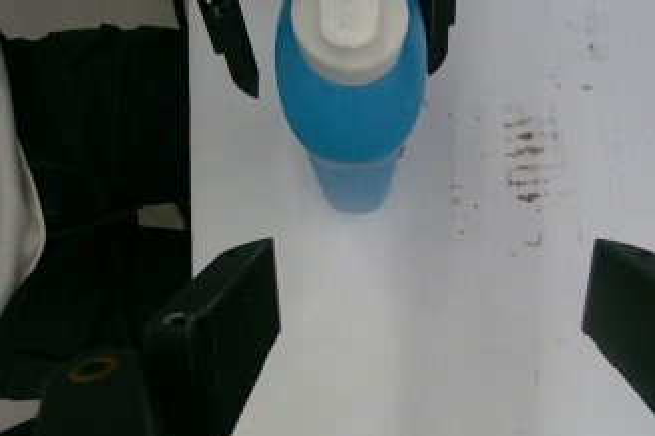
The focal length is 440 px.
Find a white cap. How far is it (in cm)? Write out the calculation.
Position in the image: (348, 31)
Edges: (298, 43), (402, 43)
Apparent span = 402 - 298 = 104 px
Physical span ≈ 3.0 cm
Depth = focal length * physical span / apparent span = 440 * 3.0 / 104 = 12.7 cm
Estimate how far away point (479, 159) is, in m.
0.315
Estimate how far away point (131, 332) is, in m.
0.395
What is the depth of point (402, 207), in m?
0.310
